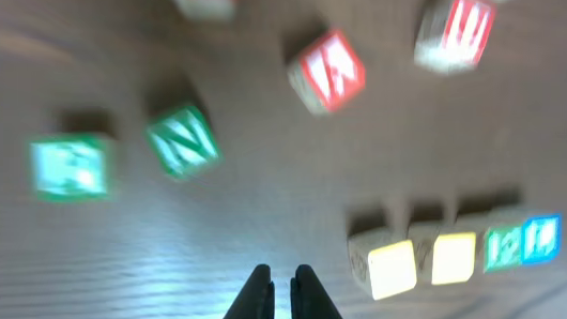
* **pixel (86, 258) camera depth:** 7.8 in
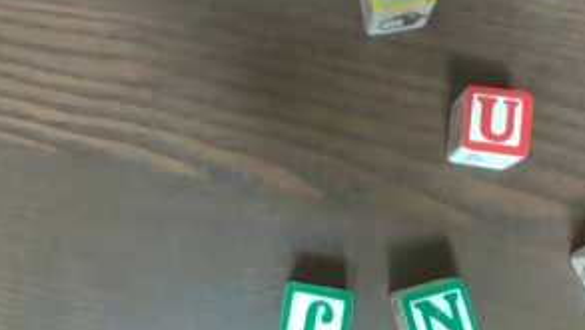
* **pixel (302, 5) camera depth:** 13.7 in
